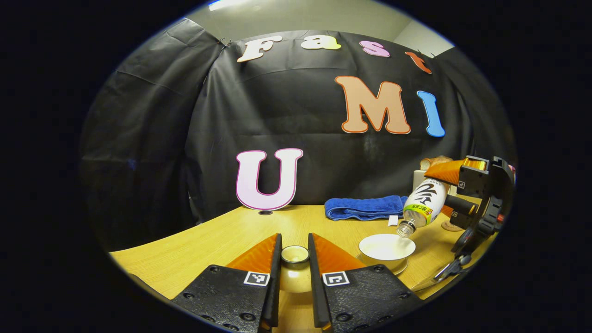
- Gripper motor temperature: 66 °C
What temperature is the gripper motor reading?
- The gripper motor reads 66 °C.
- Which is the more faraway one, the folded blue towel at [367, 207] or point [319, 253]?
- The folded blue towel at [367, 207]
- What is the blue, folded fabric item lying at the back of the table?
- A folded towel.
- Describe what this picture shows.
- A fisheye view shows gripper jaws around a small round object on a wooden table, while another gripper on the right holds a bottle tilted over a white dish, with a towel and colourful letters against a black cloth behind.
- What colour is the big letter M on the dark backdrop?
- The letter M is orange.
